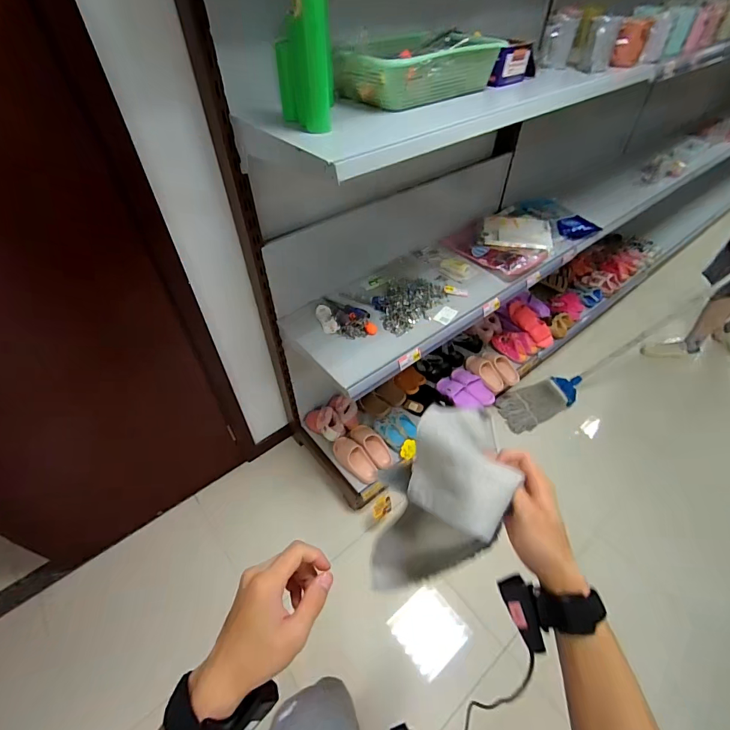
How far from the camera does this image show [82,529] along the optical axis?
1.570 metres

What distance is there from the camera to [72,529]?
1547mm

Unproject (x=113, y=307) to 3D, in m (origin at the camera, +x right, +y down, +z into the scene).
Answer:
(-0.937, -0.214, 1.435)

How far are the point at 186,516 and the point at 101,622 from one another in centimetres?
53.7

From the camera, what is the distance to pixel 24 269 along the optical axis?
1201 mm

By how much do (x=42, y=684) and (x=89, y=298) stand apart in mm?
1551

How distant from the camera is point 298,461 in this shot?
1.853 metres

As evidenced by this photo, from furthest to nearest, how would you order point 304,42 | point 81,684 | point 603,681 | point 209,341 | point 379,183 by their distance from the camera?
point 81,684, point 379,183, point 209,341, point 304,42, point 603,681

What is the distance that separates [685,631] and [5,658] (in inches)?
108.03

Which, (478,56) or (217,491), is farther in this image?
(217,491)

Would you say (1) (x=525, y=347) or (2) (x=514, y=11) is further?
(1) (x=525, y=347)

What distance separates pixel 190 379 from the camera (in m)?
1.586

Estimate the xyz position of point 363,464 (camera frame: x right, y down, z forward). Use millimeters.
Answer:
(-6, 404, 1564)

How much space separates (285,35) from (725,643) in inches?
96.32

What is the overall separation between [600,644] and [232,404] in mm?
1366

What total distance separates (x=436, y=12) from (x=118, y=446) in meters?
2.078

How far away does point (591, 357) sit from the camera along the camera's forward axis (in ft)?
6.754

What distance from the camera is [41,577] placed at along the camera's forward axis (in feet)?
5.067

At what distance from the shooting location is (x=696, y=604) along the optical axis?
1.606 metres

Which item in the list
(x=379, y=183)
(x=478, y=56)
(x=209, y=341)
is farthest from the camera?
(x=379, y=183)

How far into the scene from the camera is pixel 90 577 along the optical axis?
5.331 ft

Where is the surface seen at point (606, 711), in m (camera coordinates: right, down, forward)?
(0.219, 0.315, 0.350)
